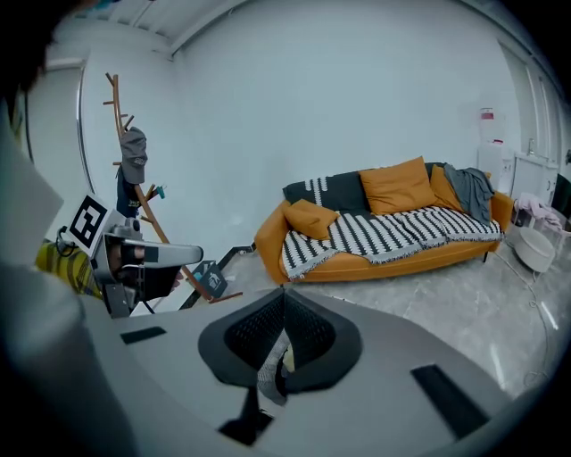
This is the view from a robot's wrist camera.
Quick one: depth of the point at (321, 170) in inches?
~41.8 in
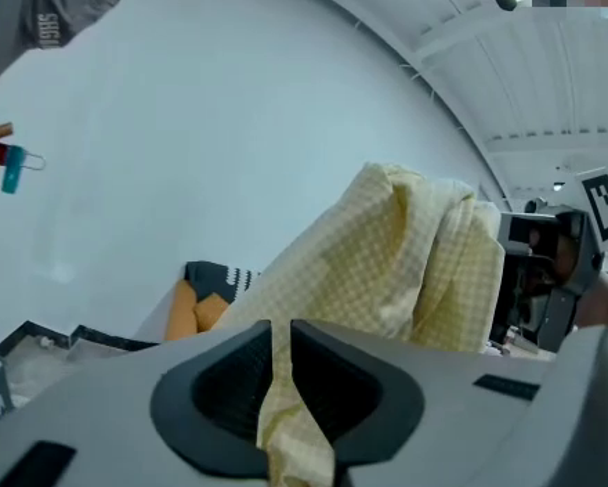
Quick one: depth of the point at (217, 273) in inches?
~40.2 in
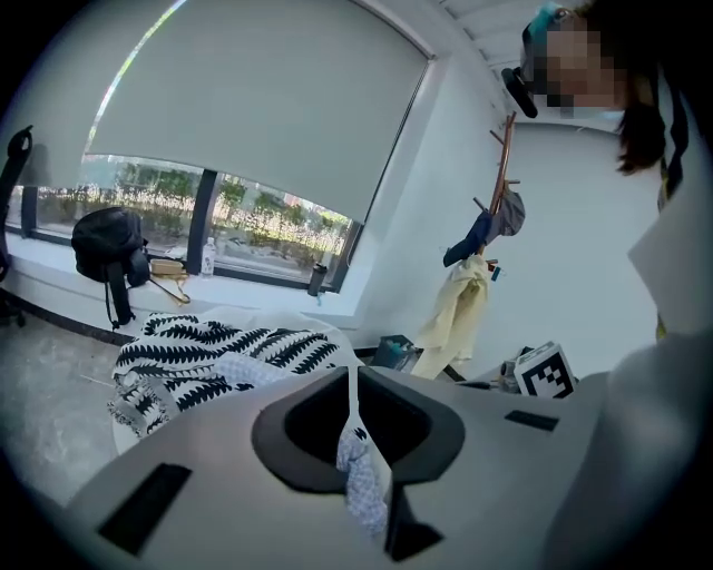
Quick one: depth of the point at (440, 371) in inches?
~22.8 in
